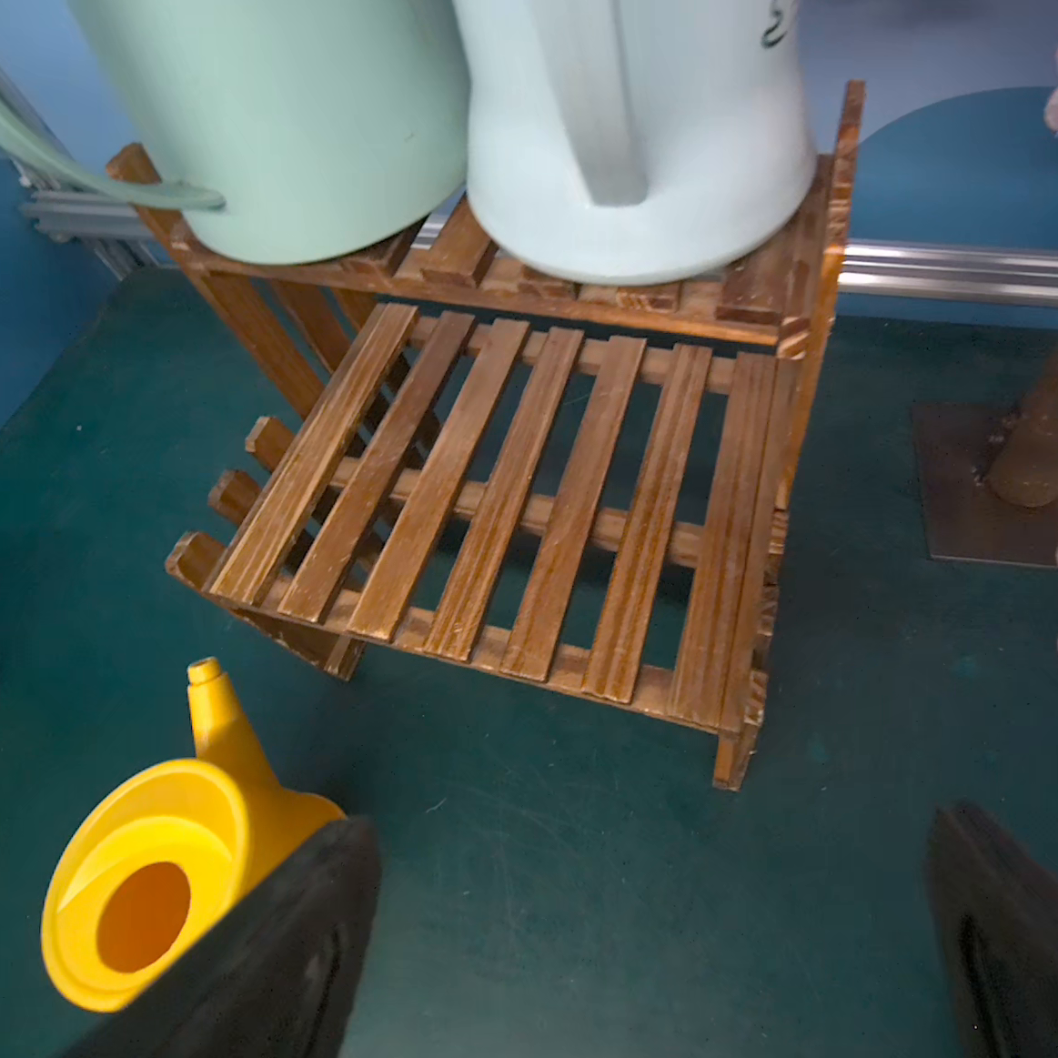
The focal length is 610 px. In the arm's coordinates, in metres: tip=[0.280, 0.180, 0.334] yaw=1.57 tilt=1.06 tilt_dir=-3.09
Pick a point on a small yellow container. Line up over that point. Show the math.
Small yellow container: at (154, 896)
Where the gripper would land: (681, 936)
Error right in the image ≈ -0.256 m
Error up in the image ≈ 0.012 m
Image right, in the arm's axes = (cos(yaw), sin(yaw)) = (cos(1.57), sin(1.57)) = (0.001, 1.000)
Image up, in the arm's axes = (-sin(yaw), cos(yaw)) = (-1.000, 0.001)
Move = error right × image right + error up × image up = -0.256 × (0.001, 1.000) + 0.012 × (-1.000, 0.001) = (-0.012, -0.256) m
Target = tip + move = (0.280, 0.180) + (-0.012, -0.256) = (0.268, -0.076) m
Length of the move = √((-0.012)² + (-0.256)²) = 0.256 m
Lined up before moving (within 0.02 m)? 0.256 ≥ 0.02, so no
